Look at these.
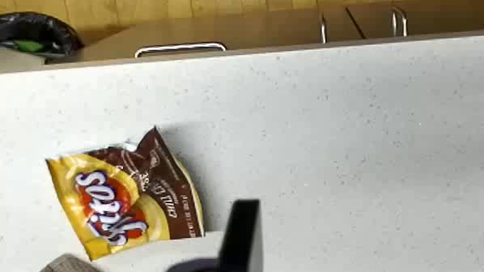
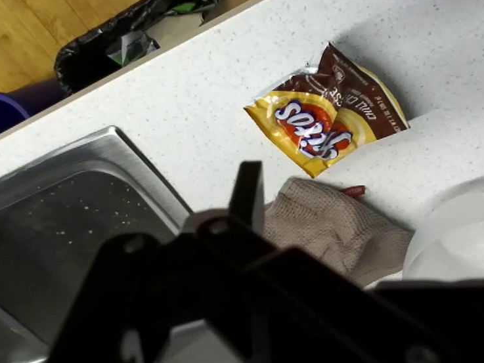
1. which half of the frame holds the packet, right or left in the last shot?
right
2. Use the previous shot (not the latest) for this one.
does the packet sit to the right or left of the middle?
left
